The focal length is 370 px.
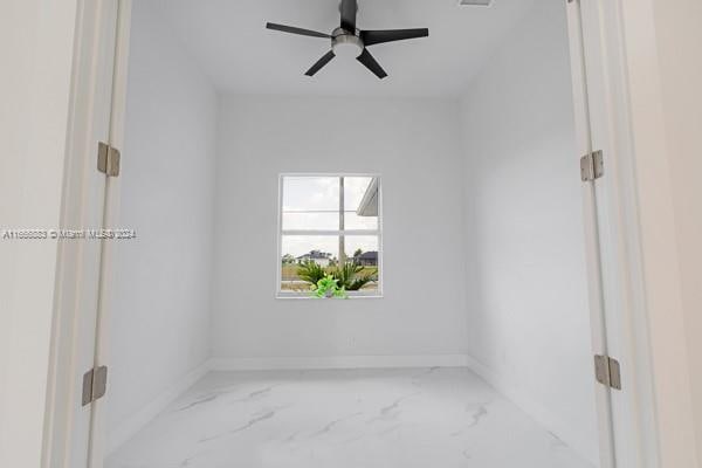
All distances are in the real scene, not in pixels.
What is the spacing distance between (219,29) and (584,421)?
3.78 meters

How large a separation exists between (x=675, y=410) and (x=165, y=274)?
3.00m

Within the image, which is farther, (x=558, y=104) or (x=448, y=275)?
(x=448, y=275)

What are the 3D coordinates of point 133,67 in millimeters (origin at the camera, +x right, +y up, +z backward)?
(-1396, 1073, -2412)

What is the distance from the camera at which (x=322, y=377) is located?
3664mm

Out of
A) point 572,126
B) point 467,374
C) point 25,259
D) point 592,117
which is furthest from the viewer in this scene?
point 467,374

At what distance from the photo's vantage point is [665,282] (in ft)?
2.90

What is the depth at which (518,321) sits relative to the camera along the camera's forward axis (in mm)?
2967

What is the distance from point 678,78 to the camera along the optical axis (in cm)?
95

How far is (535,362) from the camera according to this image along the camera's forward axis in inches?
107

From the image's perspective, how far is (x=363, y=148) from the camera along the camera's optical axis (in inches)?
168

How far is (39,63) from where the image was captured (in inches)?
33.4

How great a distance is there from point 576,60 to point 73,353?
1.52 m

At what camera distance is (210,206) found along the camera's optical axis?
395 cm

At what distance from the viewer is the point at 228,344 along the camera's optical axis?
13.0 ft

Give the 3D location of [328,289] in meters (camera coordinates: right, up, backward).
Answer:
(-0.25, -0.62, -4.18)

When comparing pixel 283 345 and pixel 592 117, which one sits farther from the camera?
pixel 283 345

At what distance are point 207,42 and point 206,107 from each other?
704 mm

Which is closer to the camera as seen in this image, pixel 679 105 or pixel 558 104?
pixel 679 105

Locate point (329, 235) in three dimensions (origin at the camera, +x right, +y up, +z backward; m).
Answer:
(-0.25, -0.02, -4.40)

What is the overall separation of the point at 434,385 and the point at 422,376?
0.29m

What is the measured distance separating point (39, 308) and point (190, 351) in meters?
2.87

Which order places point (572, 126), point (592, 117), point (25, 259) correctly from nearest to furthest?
point (25, 259)
point (592, 117)
point (572, 126)
